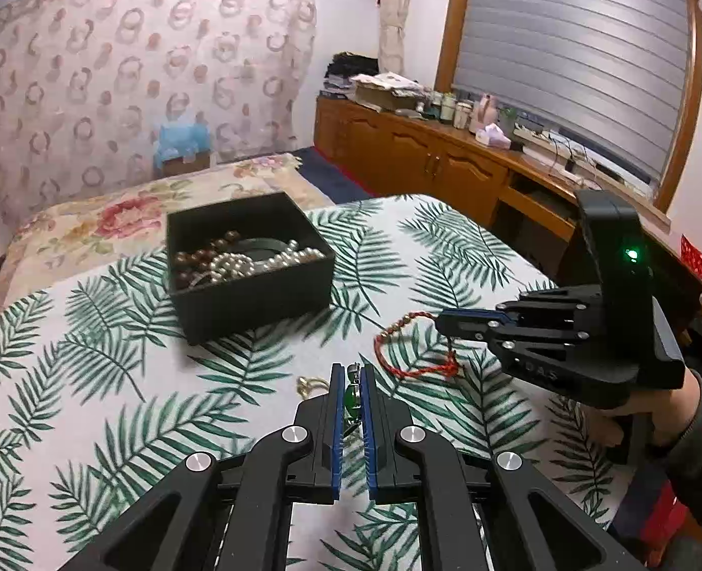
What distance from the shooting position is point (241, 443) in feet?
0.557

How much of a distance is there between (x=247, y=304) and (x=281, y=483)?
0.580 ft

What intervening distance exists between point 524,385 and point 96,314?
401mm

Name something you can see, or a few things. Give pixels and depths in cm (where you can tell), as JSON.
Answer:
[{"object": "bracelet", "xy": [404, 370]}, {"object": "green-stone pendant", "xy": [354, 400]}, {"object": "black box", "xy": [253, 301], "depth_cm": 22.4}, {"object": "floral bedspread", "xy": [116, 216], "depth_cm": 87.1}, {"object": "wooden cabinet", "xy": [429, 155], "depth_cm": 143.0}]

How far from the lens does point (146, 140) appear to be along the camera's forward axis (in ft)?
4.838

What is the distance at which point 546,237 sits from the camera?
137.7 cm

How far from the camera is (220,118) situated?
66.43 inches

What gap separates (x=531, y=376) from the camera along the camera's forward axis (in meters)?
0.153

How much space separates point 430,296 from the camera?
11.93 inches

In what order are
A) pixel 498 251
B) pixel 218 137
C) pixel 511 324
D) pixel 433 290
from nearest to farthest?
pixel 511 324, pixel 433 290, pixel 498 251, pixel 218 137

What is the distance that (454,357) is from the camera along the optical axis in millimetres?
246

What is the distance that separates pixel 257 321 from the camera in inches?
9.44

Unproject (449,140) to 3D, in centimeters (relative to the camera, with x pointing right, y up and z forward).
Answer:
(46.7, 69.3, 131.0)

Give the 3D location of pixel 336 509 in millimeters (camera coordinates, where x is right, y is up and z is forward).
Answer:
(-9, -130, 147)

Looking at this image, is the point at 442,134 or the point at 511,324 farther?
the point at 442,134

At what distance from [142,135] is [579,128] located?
2.479 metres

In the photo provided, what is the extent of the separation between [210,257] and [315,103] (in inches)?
86.52

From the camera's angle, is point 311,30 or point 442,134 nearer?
point 442,134
